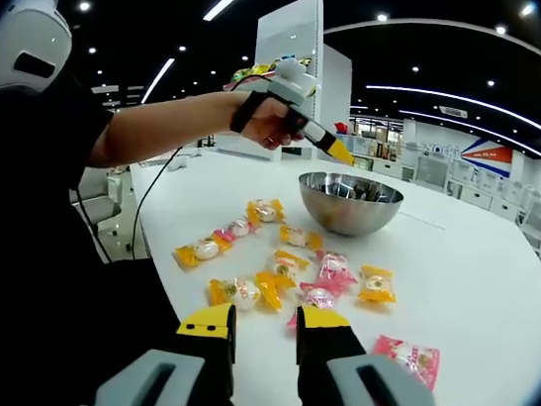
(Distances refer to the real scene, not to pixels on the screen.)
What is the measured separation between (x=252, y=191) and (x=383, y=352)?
20.14 inches

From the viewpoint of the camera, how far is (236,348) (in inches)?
5.81

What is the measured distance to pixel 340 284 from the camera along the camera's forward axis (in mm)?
223

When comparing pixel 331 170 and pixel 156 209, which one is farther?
pixel 331 170

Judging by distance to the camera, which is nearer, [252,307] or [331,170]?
[252,307]

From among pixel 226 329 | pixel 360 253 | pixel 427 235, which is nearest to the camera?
pixel 226 329

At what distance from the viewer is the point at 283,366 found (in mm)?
132

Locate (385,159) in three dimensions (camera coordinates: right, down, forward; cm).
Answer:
(138.9, -52.3, 222.1)

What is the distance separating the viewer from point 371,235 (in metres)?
0.368

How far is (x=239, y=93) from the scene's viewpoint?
0.968 ft

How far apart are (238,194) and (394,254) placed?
406mm

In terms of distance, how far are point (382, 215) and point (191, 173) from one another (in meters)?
0.701

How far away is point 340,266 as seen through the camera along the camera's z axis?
9.70 inches

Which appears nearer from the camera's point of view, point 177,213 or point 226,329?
point 226,329

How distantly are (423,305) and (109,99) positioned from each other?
7.916 m

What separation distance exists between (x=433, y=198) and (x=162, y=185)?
3.460ft

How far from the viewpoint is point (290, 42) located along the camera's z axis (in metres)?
1.230

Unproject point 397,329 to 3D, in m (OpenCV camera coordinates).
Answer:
(0.135, 0.132, 0.160)

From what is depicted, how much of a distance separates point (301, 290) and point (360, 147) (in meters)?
2.731

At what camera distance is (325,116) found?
9.643ft

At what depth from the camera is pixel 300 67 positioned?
0.929ft

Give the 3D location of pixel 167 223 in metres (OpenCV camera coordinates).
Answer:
(-0.196, 0.038, 0.364)

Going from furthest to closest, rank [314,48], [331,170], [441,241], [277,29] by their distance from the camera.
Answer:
1. [277,29]
2. [314,48]
3. [331,170]
4. [441,241]
